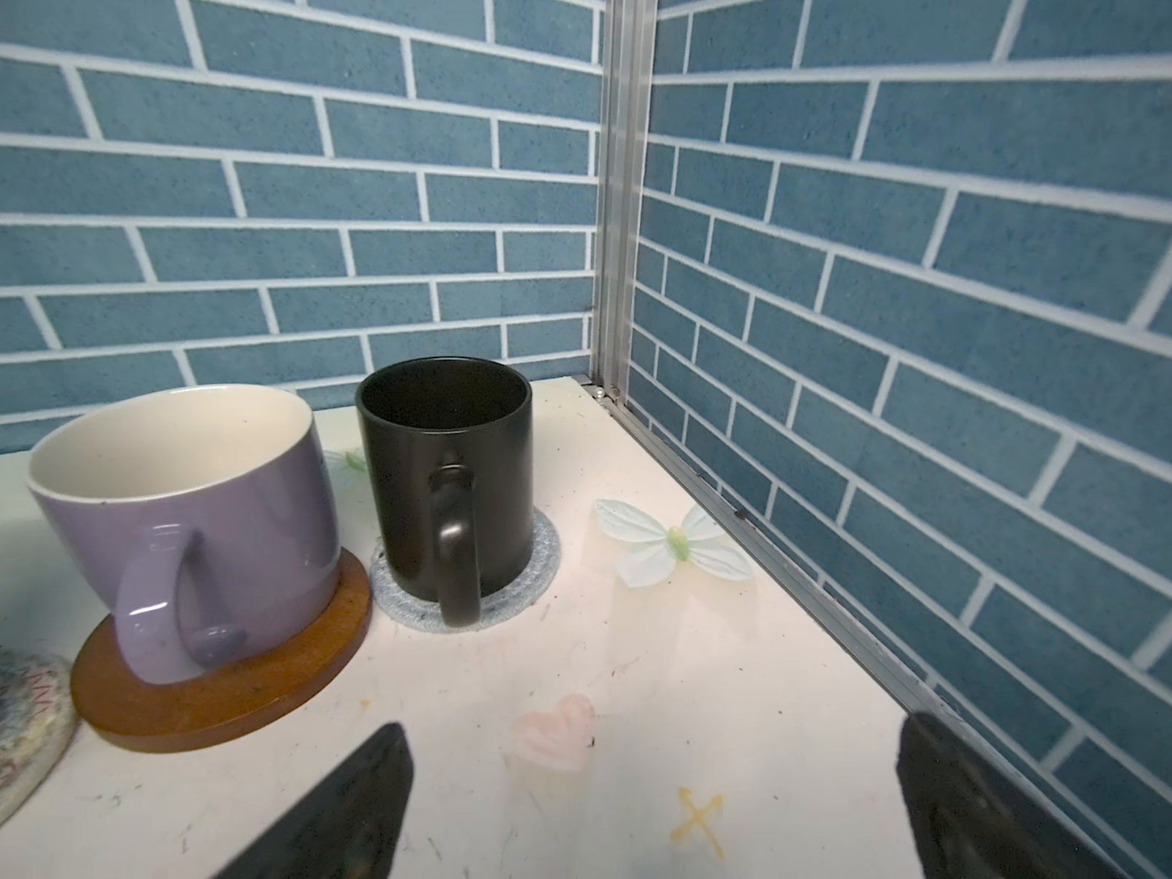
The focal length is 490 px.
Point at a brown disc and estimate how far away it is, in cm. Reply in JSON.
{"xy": [199, 712], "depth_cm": 20.0}
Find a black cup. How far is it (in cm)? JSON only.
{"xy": [443, 410], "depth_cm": 28.5}
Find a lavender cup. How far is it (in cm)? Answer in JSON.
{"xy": [228, 486], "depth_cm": 18.0}
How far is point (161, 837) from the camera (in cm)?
17.4
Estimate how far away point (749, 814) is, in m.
0.200
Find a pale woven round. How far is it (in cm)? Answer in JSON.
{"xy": [414, 612], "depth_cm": 25.7}
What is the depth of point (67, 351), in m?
0.348
